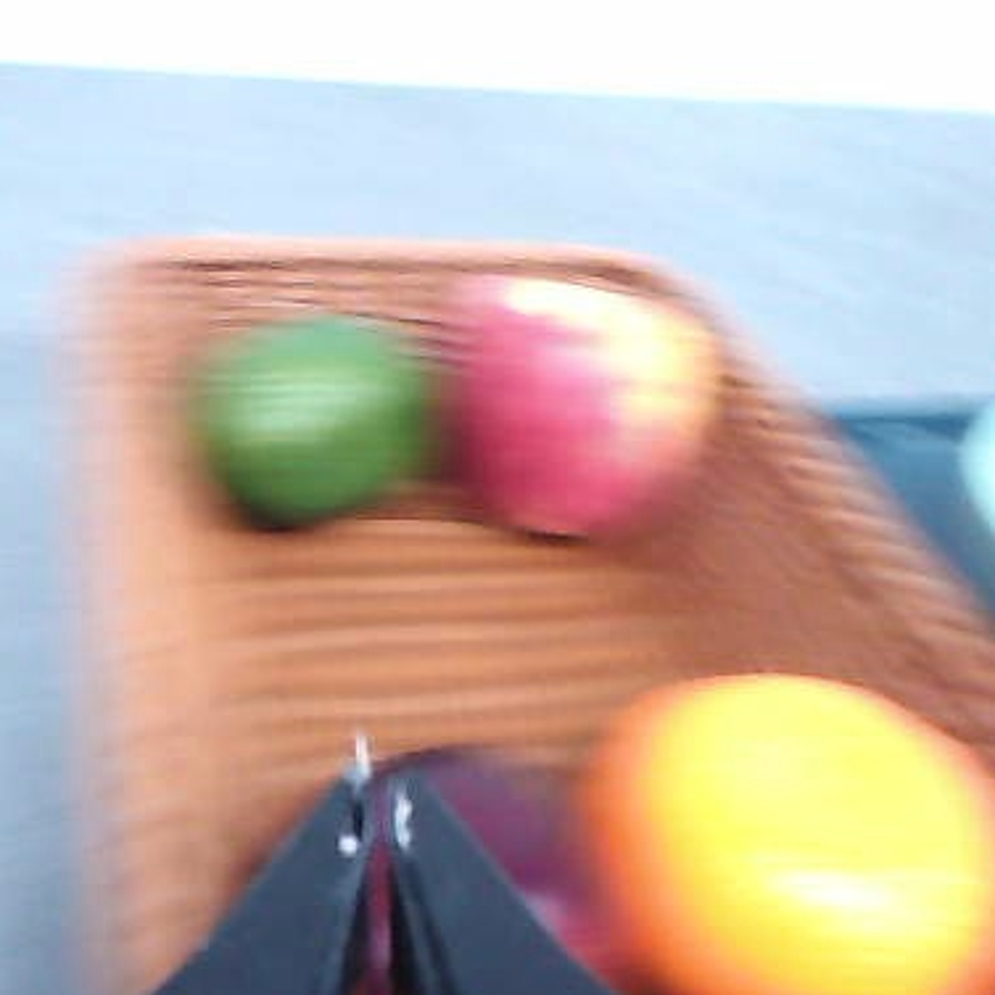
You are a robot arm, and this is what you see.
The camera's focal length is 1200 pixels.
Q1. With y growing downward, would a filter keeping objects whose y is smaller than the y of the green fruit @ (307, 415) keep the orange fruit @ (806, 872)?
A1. no

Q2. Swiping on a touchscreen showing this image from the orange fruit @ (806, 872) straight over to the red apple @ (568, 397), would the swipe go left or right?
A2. left

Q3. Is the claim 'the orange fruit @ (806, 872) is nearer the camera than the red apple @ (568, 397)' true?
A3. yes

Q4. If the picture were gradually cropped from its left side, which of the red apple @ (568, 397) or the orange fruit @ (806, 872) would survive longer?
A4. the orange fruit

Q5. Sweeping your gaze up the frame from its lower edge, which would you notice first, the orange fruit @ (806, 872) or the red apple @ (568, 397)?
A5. the orange fruit

